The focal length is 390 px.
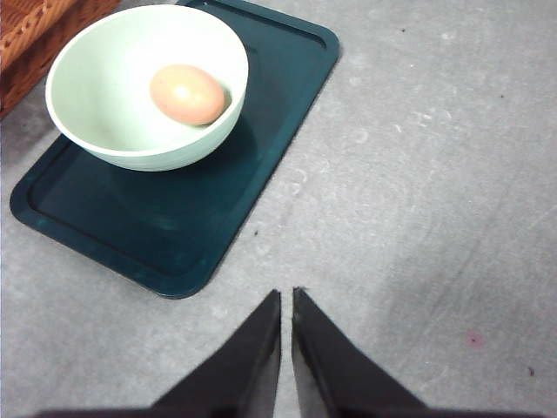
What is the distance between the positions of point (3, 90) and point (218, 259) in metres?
0.215

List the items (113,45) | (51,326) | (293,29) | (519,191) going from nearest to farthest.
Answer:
(51,326) < (113,45) < (519,191) < (293,29)

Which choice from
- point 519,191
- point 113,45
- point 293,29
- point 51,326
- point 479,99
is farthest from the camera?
point 293,29

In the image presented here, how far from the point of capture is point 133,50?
0.286 metres

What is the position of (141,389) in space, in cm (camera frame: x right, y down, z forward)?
(-8.7, 11.0, 23.9)

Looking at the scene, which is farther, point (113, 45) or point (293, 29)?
point (293, 29)

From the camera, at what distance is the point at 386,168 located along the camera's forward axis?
1.000 feet

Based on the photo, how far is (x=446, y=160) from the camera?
30.8 cm

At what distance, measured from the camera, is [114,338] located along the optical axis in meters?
0.252

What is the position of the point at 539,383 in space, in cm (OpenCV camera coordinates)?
(15.5, 10.8, 24.1)

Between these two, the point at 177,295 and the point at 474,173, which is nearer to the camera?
the point at 177,295

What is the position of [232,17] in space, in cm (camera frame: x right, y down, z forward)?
(-5.0, -17.7, 36.9)

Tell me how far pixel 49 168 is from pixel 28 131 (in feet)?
0.148

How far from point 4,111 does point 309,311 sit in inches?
13.00

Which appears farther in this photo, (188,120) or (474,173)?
(474,173)

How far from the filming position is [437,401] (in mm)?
238

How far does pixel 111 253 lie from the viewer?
0.268 meters

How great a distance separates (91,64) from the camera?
0.268 meters

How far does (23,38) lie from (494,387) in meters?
0.386

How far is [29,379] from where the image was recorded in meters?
0.241

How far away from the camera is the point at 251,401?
6.9cm

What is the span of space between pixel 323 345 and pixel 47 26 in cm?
31.7
